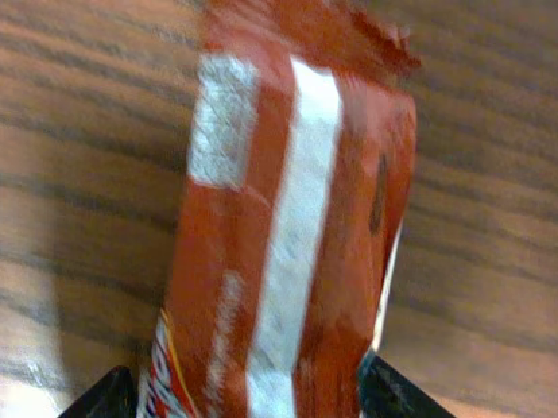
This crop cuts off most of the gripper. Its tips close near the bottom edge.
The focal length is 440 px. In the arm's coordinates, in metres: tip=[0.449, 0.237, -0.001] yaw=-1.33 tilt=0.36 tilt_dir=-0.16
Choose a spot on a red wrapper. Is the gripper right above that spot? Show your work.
Red wrapper: pixel (305, 126)
Going straight down, the gripper lands at: (232, 401)
Gap right in the picture ~ 0.013 m
Gap up in the picture ~ 0.059 m
Picture right, in the arm's axes = (cos(yaw), sin(yaw)) = (cos(-1.33), sin(-1.33)) = (0.238, -0.971)
Picture up, in the arm's axes = (-sin(yaw), cos(yaw)) = (0.971, 0.238)
Move = gap right * picture right + gap up * picture up = 0.013 * (0.238, -0.971) + 0.059 * (0.971, 0.238) = (0.060, 0.001) m
Goal = tip + move = (0.449, 0.237) + (0.060, 0.001) = (0.509, 0.238) m
Distance to move = sqrt(0.060**2 + 0.001**2) = 0.060 m
Lined up (within 0.02 m)? 0.060 >= 0.02, so no
